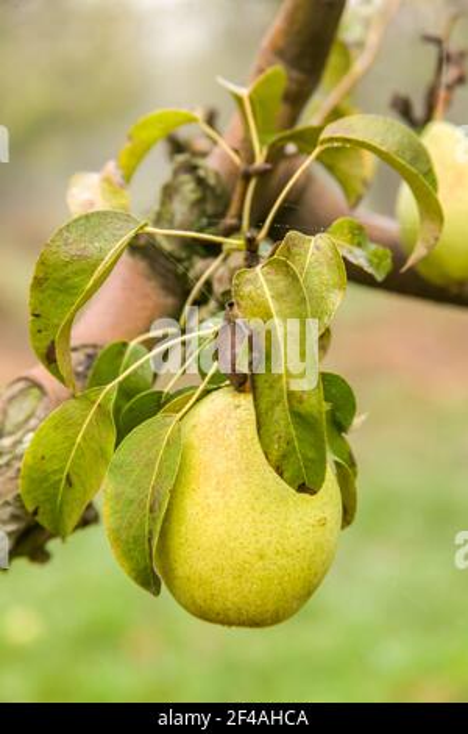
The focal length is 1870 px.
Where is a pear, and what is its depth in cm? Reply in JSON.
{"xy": [241, 522], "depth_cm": 69.1}
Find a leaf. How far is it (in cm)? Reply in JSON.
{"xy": [284, 388], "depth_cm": 64.7}
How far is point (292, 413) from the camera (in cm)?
64.8
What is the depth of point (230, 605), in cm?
70.2
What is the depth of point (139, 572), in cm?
69.0
